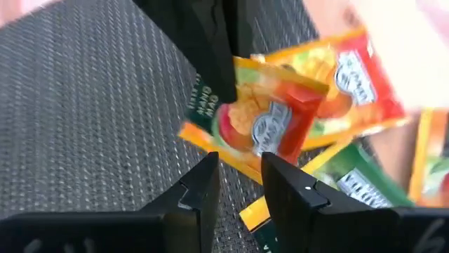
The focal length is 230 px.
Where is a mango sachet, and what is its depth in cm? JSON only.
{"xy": [261, 124], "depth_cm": 11.8}
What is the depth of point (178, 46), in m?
0.11
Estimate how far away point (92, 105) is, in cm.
17.9
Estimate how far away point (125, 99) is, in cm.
17.3
